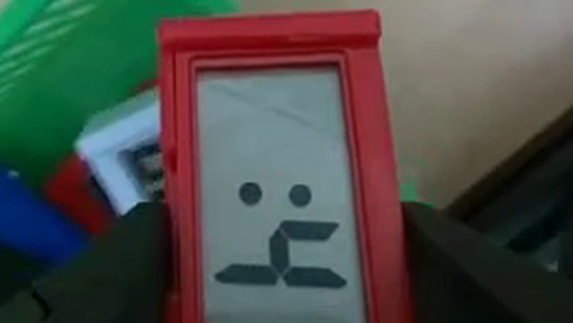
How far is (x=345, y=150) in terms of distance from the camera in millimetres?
109

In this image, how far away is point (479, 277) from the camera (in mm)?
82

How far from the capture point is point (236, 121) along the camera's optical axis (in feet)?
0.360

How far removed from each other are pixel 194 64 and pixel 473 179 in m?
0.120

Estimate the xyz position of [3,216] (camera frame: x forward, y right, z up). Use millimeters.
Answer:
(167, -68, -13)

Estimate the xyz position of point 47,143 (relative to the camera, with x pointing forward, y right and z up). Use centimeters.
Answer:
(19.6, -6.8, 0.5)

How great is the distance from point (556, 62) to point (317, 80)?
10.8 centimetres

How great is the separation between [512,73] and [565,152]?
0.025 metres

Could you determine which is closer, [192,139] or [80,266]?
[80,266]

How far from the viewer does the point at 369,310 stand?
0.103 m

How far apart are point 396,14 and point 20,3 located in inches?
3.89

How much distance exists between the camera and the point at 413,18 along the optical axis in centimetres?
18.9

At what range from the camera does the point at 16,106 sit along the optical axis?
0.625 ft

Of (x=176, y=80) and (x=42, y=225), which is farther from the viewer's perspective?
(x=42, y=225)

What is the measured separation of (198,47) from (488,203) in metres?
0.117

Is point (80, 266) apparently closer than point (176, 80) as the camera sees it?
Yes

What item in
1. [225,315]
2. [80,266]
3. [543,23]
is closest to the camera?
[80,266]

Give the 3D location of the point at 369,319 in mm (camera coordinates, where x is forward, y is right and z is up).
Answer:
(103, 11, -22)

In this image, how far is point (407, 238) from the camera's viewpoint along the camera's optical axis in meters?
0.100

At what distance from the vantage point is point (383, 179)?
108mm

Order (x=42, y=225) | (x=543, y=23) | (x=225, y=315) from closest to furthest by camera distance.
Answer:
1. (x=225, y=315)
2. (x=42, y=225)
3. (x=543, y=23)

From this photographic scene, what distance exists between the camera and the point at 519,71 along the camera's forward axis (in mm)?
196

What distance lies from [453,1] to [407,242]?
0.105 m
